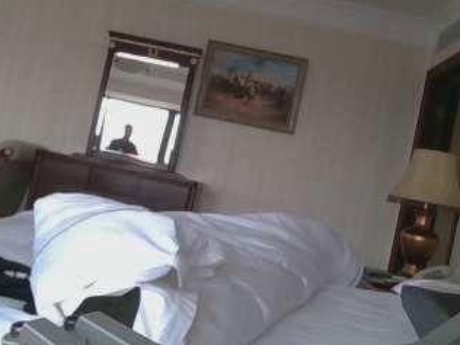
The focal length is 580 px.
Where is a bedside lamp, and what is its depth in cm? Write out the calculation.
Location: (428, 187)
Opposite edges: (417, 149), (435, 247)
Apparent size = √((435 − 417)² + (247 − 149)²) = 100 px
Real size ≈ 55.3 cm
Depth = focal length × real size / apparent size = 580 × 55.3 / 100 = 320.7 cm
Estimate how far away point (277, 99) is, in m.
4.514
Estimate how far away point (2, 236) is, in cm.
174.1
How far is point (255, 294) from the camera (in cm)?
133.0
